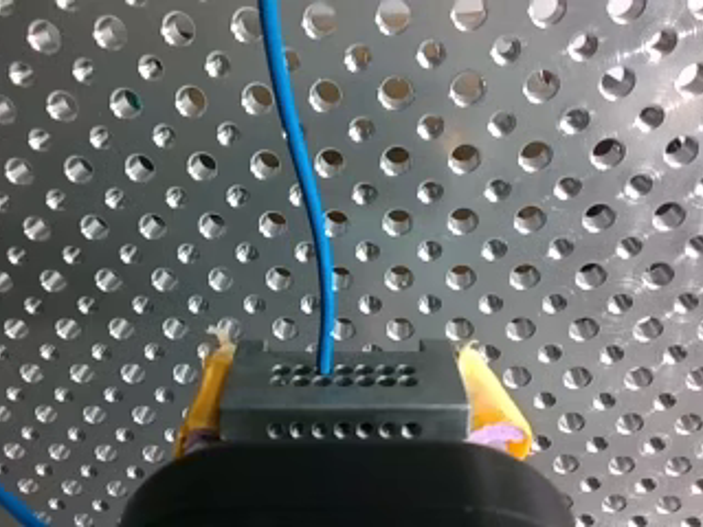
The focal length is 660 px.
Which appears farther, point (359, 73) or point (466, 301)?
point (466, 301)

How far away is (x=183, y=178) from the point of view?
208 millimetres

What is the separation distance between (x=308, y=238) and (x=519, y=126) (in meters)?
0.073

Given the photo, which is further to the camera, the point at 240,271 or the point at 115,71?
the point at 240,271

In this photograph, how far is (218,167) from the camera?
20.6cm

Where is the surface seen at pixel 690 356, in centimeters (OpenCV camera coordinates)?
(11.3, 3.1, 22.5)

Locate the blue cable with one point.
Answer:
(308,187)

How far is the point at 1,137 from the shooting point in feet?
0.675

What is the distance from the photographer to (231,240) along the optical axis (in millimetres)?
217

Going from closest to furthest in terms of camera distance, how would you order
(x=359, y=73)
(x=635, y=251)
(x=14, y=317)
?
1. (x=359, y=73)
2. (x=635, y=251)
3. (x=14, y=317)

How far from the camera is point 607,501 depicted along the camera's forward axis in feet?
0.857

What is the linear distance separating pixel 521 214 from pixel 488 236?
13 mm

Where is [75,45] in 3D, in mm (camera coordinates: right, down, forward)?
(-79, -63, 191)

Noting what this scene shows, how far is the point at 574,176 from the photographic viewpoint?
19.9 cm

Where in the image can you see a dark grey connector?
(348, 407)

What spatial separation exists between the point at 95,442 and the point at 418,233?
0.158 metres

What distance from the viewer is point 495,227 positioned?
208mm

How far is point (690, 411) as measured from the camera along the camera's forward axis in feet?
0.771

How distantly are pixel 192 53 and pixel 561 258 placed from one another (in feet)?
0.418
